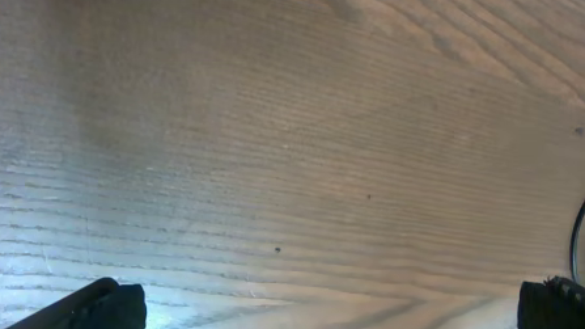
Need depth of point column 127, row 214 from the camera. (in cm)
22.6cm from the camera.
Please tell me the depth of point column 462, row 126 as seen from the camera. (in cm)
Roughly 31.1cm from the viewpoint.
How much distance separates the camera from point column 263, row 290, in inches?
The camera is 10.4in from point column 263, row 290.
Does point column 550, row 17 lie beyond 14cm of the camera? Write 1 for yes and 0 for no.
1
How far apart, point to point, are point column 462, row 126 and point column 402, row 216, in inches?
Around 3.3in, point to point.
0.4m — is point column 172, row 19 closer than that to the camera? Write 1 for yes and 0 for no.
1
